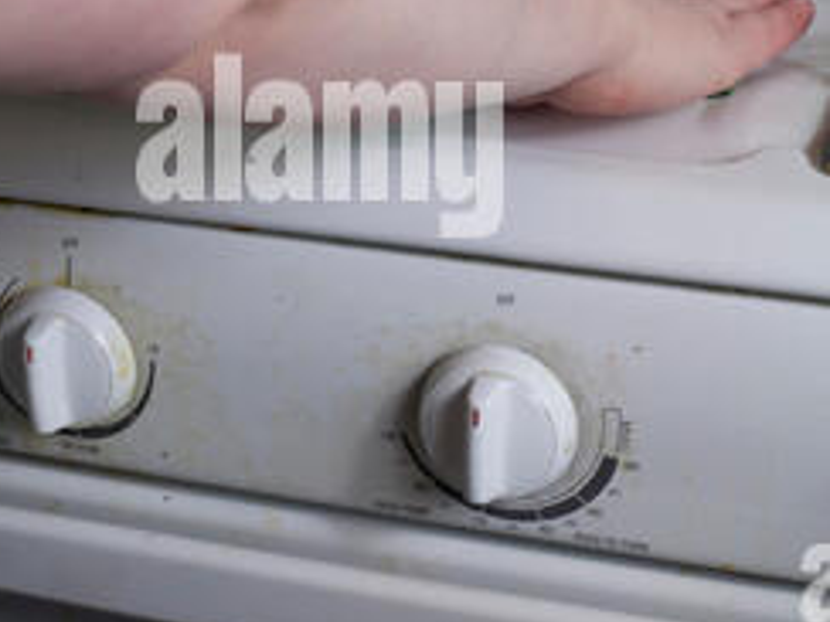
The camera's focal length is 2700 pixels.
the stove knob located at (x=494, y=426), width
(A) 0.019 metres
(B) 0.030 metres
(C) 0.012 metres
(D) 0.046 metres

D

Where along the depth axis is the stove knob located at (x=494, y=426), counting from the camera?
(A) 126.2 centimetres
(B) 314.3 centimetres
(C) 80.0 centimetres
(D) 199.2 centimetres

C

